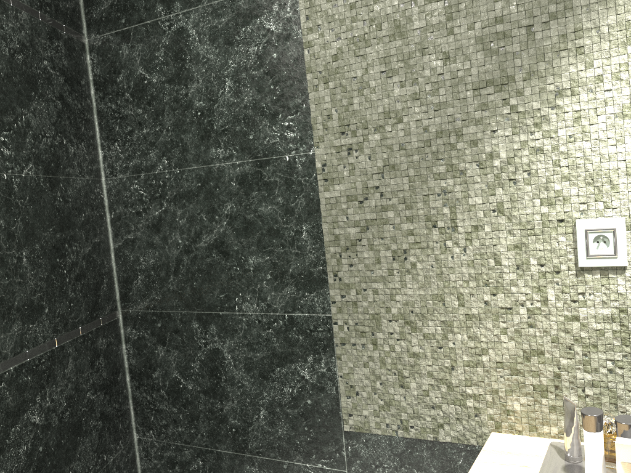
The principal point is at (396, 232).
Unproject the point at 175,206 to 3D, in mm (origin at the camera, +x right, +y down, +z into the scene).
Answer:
(-845, -99, 2066)

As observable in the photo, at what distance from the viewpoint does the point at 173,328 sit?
7.02 feet

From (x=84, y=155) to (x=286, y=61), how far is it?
937 millimetres

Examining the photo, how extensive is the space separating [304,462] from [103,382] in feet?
2.81

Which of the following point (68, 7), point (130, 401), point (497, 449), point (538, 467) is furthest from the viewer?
point (130, 401)

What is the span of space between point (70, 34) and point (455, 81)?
154 cm

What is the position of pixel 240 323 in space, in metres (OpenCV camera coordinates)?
(-0.58, 0.34, 1.99)

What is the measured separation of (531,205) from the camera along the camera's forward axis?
1.51 meters

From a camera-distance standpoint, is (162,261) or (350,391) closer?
(350,391)

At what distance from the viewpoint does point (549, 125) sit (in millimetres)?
1462

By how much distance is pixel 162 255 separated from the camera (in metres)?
2.12

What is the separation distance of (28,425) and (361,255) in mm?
1138

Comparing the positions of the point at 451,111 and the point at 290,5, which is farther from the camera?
the point at 290,5

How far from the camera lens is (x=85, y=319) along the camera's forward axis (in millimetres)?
2001

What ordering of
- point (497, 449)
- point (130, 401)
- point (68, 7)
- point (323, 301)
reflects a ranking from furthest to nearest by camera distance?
1. point (130, 401)
2. point (68, 7)
3. point (323, 301)
4. point (497, 449)

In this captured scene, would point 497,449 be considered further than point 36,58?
No

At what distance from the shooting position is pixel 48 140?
6.14 ft

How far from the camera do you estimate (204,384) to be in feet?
6.89

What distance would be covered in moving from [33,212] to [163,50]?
74cm

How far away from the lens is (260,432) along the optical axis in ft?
6.57

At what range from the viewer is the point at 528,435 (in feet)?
5.17

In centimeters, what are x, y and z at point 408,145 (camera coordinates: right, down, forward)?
(4, -26, 164)

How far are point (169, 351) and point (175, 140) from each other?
2.76 ft
